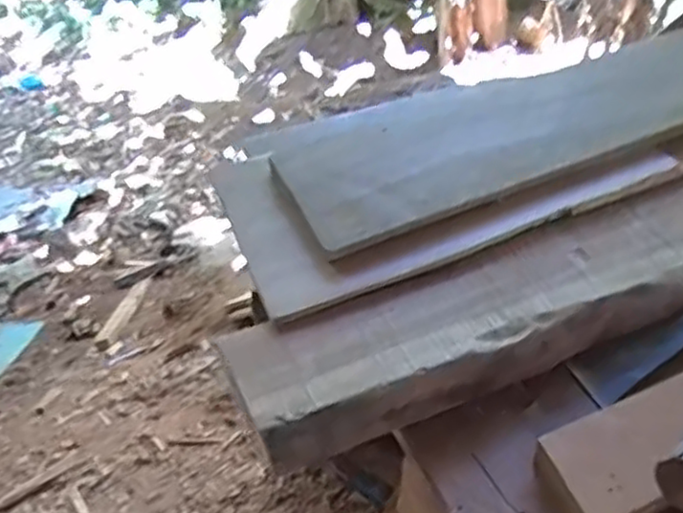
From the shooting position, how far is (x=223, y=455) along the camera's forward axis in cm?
134.9

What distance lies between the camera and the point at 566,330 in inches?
17.54

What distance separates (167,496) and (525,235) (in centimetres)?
100.9

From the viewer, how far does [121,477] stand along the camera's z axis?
52.97 inches

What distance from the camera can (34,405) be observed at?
5.179 feet

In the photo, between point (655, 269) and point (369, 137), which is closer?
point (655, 269)

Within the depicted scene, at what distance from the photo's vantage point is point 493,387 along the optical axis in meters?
0.44

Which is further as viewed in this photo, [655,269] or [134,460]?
[134,460]

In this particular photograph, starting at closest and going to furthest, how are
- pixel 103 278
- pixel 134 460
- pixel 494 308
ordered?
pixel 494 308, pixel 134 460, pixel 103 278

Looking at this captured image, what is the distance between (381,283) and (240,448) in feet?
3.19

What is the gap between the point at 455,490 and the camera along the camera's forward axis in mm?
407

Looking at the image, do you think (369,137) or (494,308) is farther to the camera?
(369,137)

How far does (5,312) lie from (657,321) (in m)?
2.63

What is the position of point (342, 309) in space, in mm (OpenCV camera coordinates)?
(1, 33, 449)

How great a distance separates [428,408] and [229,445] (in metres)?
1.00

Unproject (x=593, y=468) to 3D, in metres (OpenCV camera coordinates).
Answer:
(0.136, 0.115, 0.383)

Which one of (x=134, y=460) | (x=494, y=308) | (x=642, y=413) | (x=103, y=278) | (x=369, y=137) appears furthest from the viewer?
(x=103, y=278)

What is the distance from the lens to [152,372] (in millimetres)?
1640

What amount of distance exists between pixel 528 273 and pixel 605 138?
0.444 ft

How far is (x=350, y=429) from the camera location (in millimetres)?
414

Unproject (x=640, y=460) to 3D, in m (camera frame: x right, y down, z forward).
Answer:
(0.162, 0.111, 0.381)

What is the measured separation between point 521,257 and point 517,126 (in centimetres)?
11.5

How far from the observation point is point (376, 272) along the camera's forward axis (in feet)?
1.52
